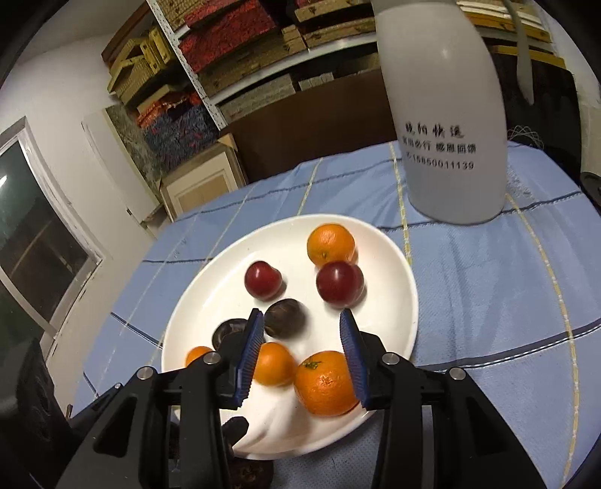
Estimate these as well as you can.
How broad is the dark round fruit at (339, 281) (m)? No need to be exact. 0.04 metres
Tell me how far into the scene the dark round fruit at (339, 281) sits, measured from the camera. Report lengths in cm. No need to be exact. 18 centimetres
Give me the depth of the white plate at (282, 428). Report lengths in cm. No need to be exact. 14 centimetres
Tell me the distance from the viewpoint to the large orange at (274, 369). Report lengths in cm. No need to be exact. 15 centimetres
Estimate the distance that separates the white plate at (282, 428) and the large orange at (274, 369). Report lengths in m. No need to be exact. 0.05 metres
